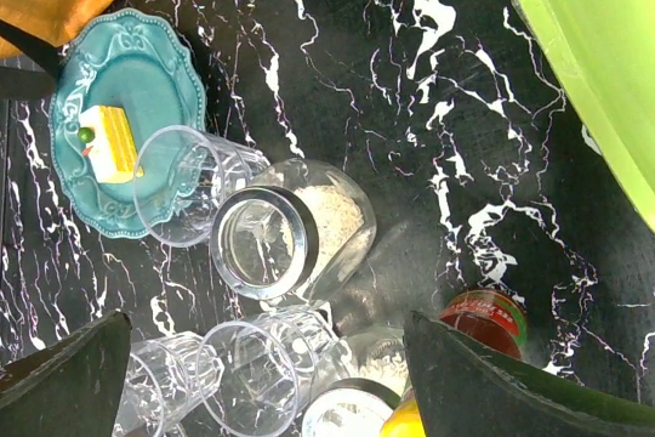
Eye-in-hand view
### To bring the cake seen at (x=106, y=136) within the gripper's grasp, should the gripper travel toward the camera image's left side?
yes

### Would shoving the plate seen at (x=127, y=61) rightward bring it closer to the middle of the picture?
yes

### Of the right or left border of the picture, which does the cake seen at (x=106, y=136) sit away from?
right

